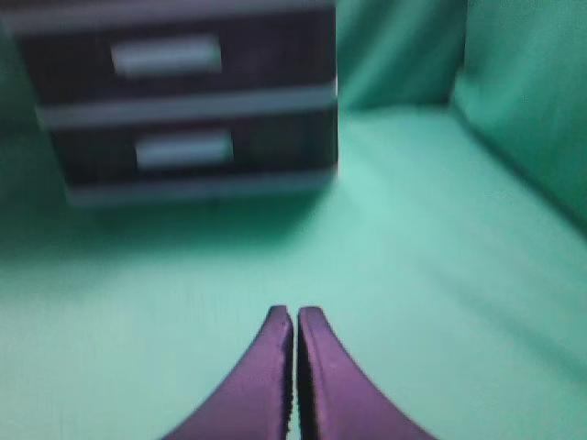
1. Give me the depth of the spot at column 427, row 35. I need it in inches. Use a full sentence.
The spot at column 427, row 35 appears at a camera distance of 23.0 inches.
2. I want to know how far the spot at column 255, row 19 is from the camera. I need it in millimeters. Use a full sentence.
In camera coordinates, the spot at column 255, row 19 has a depth of 428 millimeters.
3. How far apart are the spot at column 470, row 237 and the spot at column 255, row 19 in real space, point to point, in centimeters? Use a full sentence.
Between the spot at column 470, row 237 and the spot at column 255, row 19, the distance is 28.2 centimeters.
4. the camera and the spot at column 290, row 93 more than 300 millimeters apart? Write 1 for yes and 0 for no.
1
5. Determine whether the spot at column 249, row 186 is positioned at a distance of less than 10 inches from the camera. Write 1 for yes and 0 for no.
0
